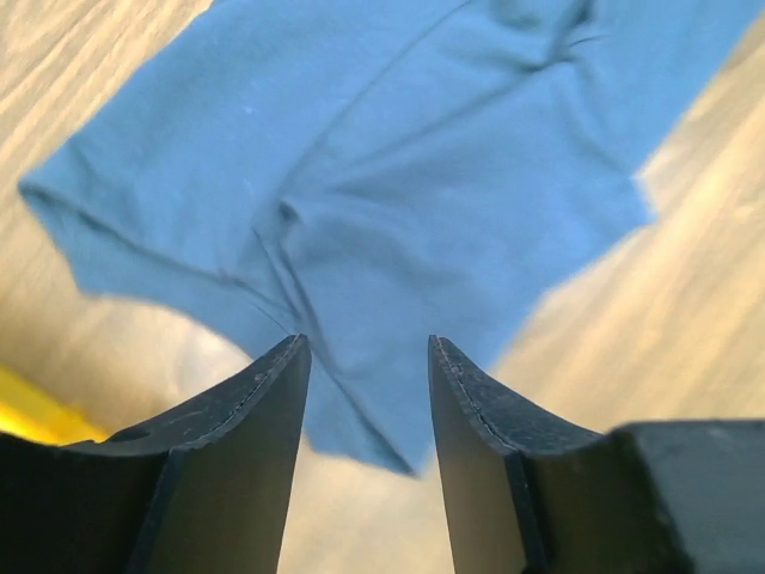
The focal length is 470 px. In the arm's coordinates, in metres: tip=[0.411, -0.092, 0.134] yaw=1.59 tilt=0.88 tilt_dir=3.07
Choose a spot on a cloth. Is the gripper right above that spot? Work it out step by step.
Cloth: pixel (395, 157)
Spot straight below the gripper: (355, 319)
Error right in the image ≈ 0.024 m
Error up in the image ≈ 0.091 m
Image right, in the arm's axes = (cos(yaw), sin(yaw)) = (cos(1.59), sin(1.59)) = (-0.019, 1.000)
Image up, in the arm's axes = (-sin(yaw), cos(yaw)) = (-1.000, -0.019)
Move = error right × image right + error up × image up = 0.024 × (-0.019, 1.000) + 0.091 × (-1.000, -0.019) = (-0.091, 0.022) m
Goal = tip + move = (0.411, -0.092) + (-0.091, 0.022) = (0.320, -0.070) m
Distance to move = √((-0.091)² + 0.022²) = 0.094 m
Lined up (within 0.02 m)? 0.094 ≥ 0.02, so no
